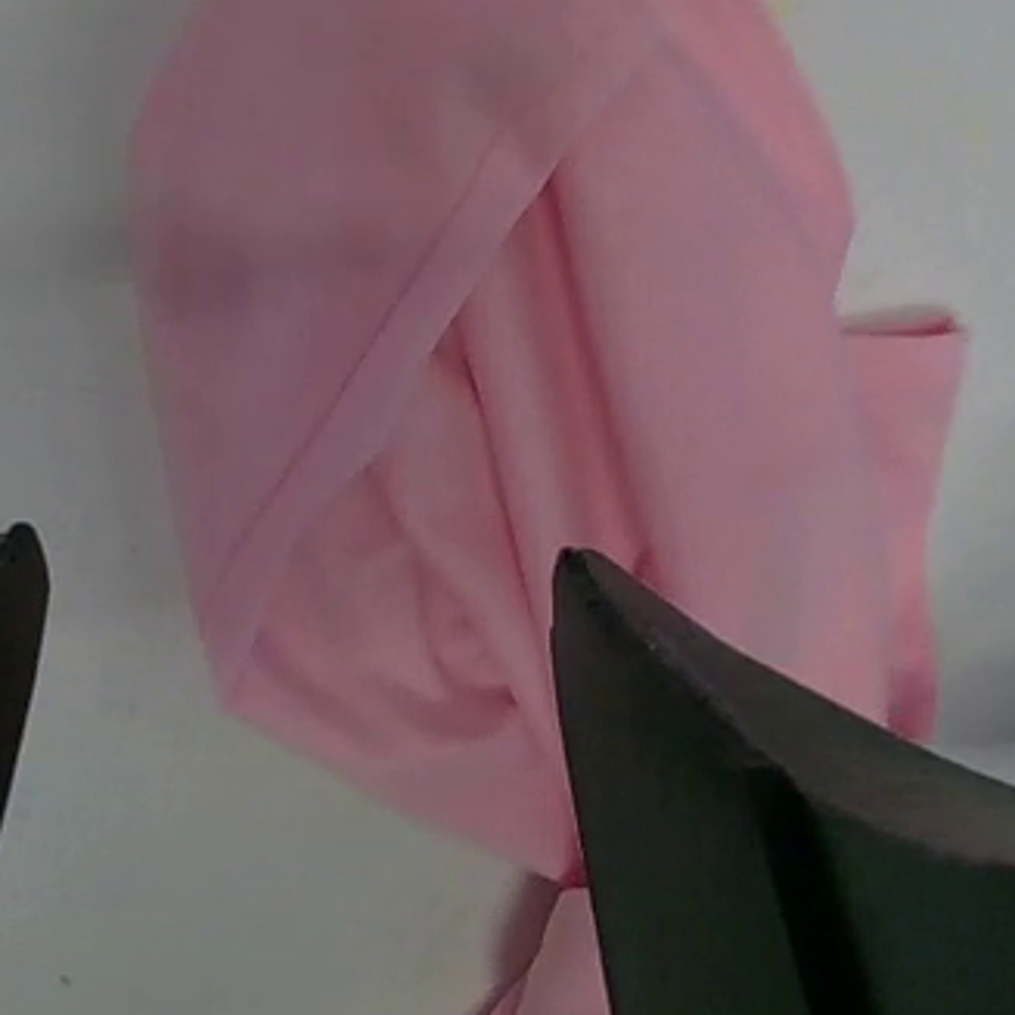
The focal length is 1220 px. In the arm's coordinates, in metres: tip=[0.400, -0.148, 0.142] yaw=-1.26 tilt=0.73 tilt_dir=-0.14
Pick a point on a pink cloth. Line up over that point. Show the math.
Pink cloth: at (495, 206)
Going straight down, the gripper lands at: (113, 375)
Error right in the picture ≈ 0.082 m
Error up in the picture ≈ 0.036 m
Picture right, in the arm's axes = (cos(yaw), sin(yaw)) = (cos(-1.26), sin(-1.26)) = (0.306, -0.952)
Picture up, in the arm's axes = (-sin(yaw), cos(yaw)) = (0.952, 0.306)
Move = error right × picture right + error up × picture up = 0.082 × (0.306, -0.952) + 0.036 × (0.952, 0.306) = (0.059, -0.067) m
Goal = tip + move = (0.400, -0.148) + (0.059, -0.067) = (0.459, -0.215) m
Distance to move = √(0.059² + (-0.067)²) = 0.089 m
Lined up already (within 0.02 m)? 0.089 ≥ 0.02, so no
